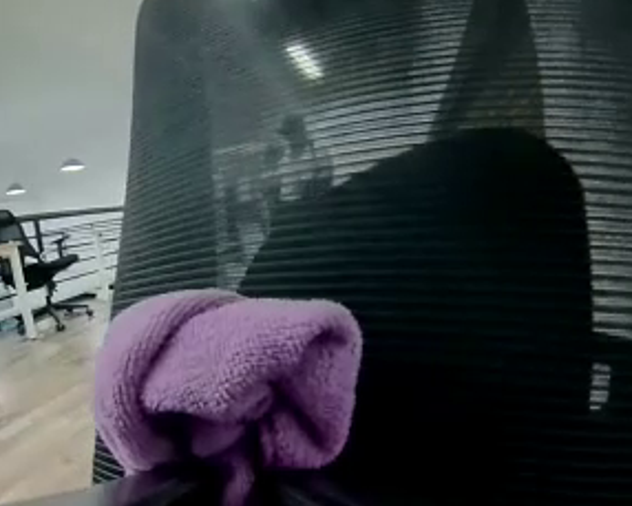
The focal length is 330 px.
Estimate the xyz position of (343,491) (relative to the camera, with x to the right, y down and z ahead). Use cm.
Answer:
(1.0, 6.2, 7.5)

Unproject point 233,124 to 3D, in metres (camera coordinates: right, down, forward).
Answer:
(-0.040, -0.067, 0.165)

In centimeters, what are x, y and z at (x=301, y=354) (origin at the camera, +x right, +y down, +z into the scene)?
(-0.3, 2.6, 8.5)

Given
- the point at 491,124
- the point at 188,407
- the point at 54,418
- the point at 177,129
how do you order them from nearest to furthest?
1. the point at 188,407
2. the point at 491,124
3. the point at 177,129
4. the point at 54,418

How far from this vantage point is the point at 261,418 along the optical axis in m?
0.09

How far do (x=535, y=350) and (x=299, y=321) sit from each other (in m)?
0.08

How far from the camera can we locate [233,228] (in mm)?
149

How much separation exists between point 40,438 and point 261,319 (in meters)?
1.55

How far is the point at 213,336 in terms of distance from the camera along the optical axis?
8.4 cm

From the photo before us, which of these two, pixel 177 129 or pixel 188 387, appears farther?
pixel 177 129

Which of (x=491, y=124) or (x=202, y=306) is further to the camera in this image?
(x=491, y=124)

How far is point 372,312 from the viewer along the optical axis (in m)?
0.12

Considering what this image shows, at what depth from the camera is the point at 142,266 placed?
0.523ft

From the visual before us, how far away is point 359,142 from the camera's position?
14.1cm

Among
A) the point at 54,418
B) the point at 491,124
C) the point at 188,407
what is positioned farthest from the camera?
the point at 54,418

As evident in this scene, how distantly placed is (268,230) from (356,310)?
0.05 metres

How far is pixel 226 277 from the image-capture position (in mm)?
144

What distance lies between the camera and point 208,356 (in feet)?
0.27

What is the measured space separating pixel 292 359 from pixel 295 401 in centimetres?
1.6

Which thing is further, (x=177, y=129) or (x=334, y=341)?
(x=177, y=129)

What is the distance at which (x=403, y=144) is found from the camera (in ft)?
0.45

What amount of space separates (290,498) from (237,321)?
2.10 inches

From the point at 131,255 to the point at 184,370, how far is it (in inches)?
4.42
